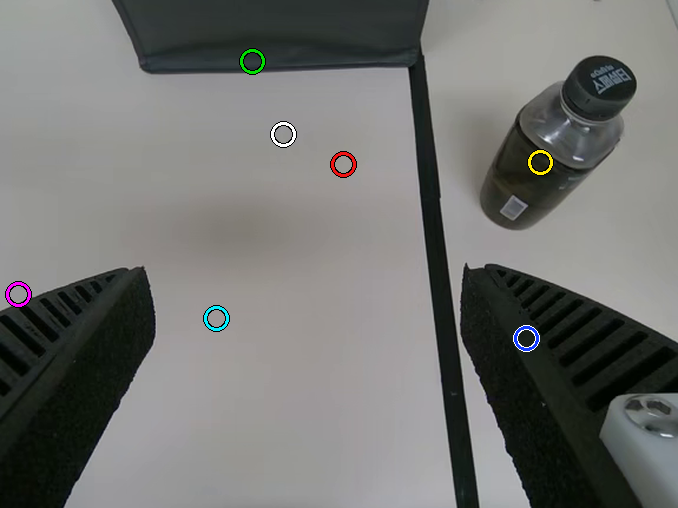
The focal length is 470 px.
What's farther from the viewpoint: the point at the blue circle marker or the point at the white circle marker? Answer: point at the white circle marker
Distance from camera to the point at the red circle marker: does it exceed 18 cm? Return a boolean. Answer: true
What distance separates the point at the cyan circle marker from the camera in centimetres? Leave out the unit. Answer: 38.9
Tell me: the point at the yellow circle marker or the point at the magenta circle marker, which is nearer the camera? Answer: point at the yellow circle marker
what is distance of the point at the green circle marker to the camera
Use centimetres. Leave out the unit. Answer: 48.0
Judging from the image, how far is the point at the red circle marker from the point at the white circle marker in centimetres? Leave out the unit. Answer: 6.9
